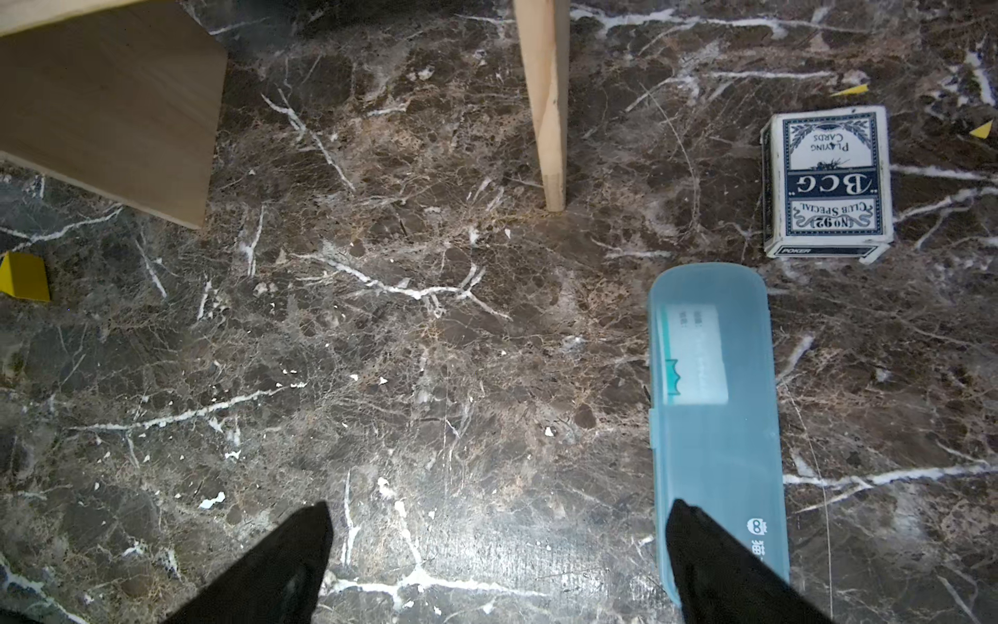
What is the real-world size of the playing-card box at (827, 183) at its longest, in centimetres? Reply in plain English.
In real life, the playing-card box at (827, 183) is about 9.5 cm long.
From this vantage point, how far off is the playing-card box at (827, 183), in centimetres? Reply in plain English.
Looking through the camera, the playing-card box at (827, 183) is about 23.7 cm away.
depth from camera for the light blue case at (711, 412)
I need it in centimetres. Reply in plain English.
The estimated depth of the light blue case at (711, 412) from the camera is 23.4 cm.
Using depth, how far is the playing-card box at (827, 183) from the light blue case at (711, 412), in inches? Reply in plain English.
The distance separating the playing-card box at (827, 183) and the light blue case at (711, 412) is roughly 6.5 in.
